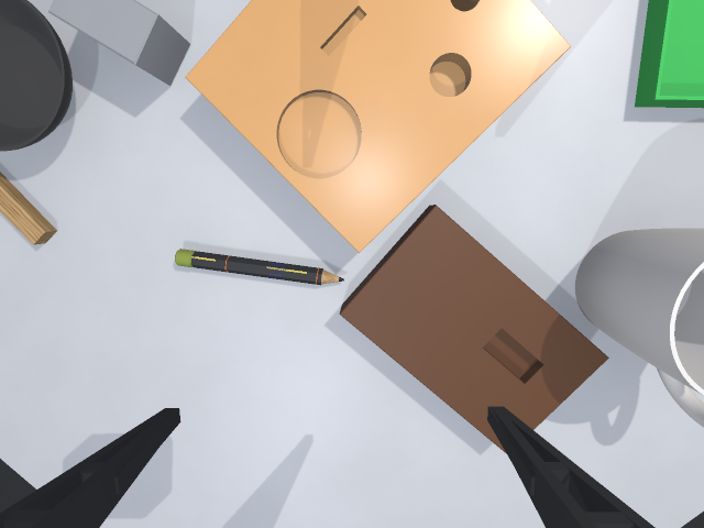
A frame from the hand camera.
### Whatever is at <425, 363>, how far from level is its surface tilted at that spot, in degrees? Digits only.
0

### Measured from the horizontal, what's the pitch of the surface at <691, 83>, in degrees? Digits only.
0

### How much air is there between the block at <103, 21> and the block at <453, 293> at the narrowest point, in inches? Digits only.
6.4

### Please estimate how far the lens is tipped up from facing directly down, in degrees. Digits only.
9

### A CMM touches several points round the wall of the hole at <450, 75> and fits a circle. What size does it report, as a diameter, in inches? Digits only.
0.8

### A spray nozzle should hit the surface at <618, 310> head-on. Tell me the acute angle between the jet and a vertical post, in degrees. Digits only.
87

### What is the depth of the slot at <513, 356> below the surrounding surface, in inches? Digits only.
0.3

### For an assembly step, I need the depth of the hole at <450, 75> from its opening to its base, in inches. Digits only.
0.5

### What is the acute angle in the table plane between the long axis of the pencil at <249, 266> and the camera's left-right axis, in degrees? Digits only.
8

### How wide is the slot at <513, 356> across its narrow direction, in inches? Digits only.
0.6

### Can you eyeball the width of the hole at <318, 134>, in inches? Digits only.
1.8

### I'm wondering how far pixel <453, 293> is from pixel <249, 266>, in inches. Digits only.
4.8

